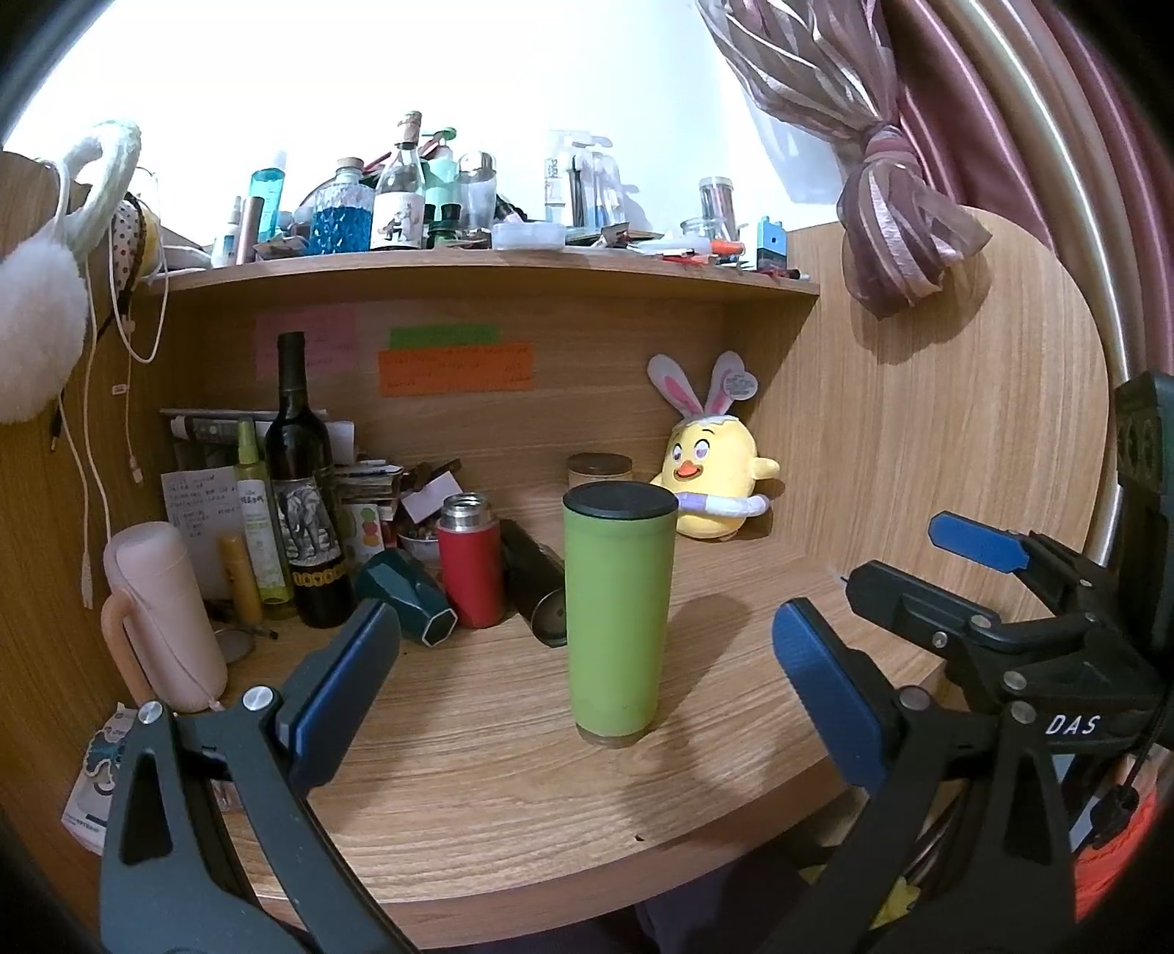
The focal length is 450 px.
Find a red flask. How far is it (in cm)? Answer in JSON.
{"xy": [470, 562], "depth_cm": 40.5}
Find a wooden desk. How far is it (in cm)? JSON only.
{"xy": [470, 778], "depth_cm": 24.4}
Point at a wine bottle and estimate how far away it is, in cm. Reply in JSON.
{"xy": [301, 500], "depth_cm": 36.0}
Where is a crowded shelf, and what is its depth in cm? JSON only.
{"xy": [485, 261], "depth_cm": 35.4}
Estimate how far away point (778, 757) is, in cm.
25.3
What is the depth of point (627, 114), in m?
0.571
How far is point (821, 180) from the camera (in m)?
0.489
